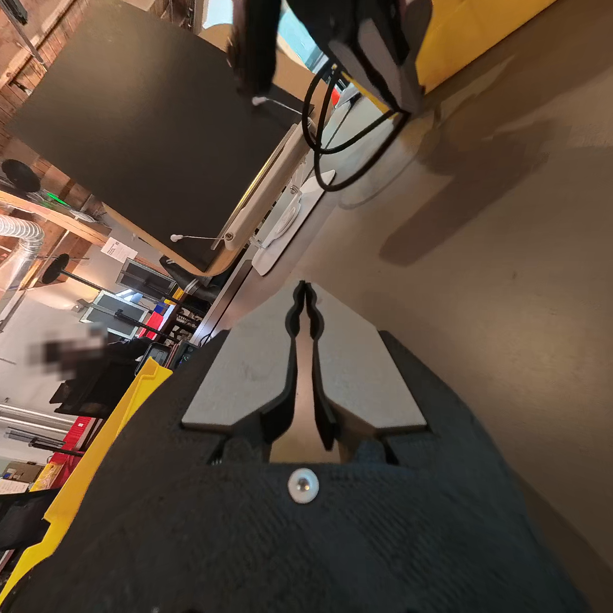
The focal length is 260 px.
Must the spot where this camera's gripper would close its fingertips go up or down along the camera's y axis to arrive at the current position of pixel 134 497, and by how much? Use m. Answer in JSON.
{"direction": "down", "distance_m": 0.053}

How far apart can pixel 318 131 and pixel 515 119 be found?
0.25 metres

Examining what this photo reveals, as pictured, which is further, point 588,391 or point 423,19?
point 423,19

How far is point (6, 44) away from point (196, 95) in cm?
438.4

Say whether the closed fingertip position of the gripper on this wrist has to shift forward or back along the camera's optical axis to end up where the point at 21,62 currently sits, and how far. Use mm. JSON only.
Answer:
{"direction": "forward", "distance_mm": 2599}

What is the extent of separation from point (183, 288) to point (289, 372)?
1893mm

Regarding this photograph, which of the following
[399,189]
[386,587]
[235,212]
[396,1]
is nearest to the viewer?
[386,587]

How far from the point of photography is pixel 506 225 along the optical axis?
146mm

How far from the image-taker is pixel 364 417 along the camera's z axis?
0.217 ft

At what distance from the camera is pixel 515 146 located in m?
0.17

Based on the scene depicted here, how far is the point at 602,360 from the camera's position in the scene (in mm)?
91

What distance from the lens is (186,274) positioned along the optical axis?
5.788 feet

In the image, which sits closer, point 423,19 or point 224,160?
point 423,19

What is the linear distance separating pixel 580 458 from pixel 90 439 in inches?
112.53

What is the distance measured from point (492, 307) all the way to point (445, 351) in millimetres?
31

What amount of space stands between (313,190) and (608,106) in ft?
1.31

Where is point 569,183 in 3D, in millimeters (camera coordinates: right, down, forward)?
(133, -62, 130)

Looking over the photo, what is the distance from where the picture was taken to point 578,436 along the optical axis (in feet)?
0.28

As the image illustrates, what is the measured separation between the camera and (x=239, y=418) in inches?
2.59

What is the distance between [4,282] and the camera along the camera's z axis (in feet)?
12.90

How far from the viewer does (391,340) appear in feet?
0.30

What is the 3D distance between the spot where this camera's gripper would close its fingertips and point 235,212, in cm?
27.2

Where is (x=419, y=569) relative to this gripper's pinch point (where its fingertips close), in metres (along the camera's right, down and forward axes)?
(0.018, 0.056, -0.112)

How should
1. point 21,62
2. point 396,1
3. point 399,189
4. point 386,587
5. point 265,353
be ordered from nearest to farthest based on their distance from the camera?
point 386,587 < point 265,353 < point 396,1 < point 399,189 < point 21,62

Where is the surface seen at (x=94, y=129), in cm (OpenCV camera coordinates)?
(-34.0, -28.3, 41.1)

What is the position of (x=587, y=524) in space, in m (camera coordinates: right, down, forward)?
(0.083, 0.064, 0.076)

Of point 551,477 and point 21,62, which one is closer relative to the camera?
point 551,477
